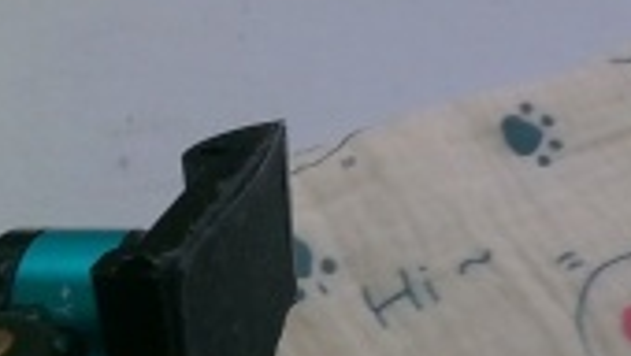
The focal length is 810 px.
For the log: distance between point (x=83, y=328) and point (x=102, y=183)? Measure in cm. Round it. Roughly 10 cm
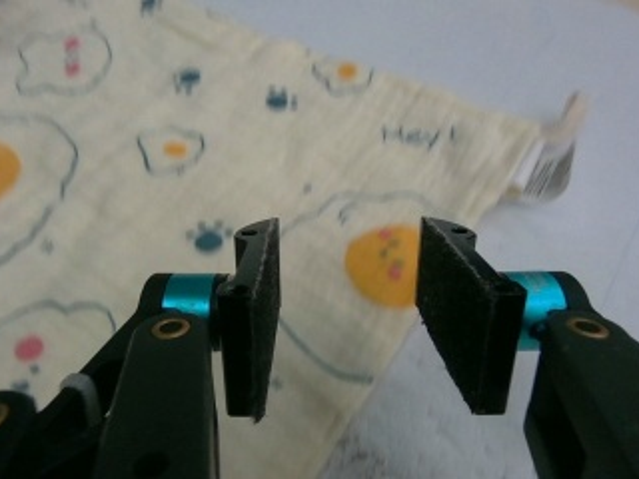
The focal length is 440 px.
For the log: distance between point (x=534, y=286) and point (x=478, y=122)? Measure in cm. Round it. Roughly 14 cm
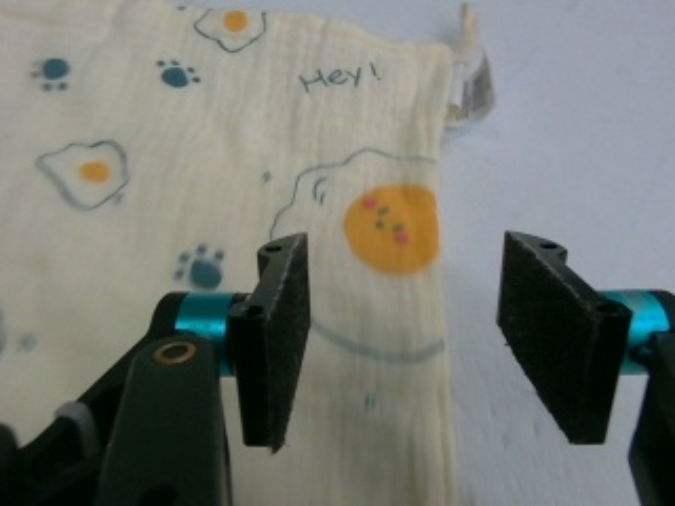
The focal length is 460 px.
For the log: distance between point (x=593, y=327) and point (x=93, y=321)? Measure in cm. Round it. Roughly 13 cm
